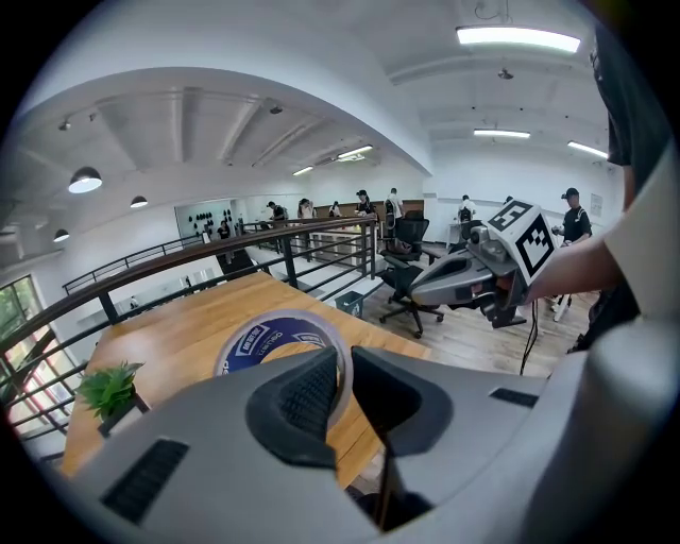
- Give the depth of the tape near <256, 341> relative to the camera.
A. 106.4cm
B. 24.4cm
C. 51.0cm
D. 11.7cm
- D
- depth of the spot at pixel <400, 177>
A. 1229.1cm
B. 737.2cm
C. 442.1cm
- C
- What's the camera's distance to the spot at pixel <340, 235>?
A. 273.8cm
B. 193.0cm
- A
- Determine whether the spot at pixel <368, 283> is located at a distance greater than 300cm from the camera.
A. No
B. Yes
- A
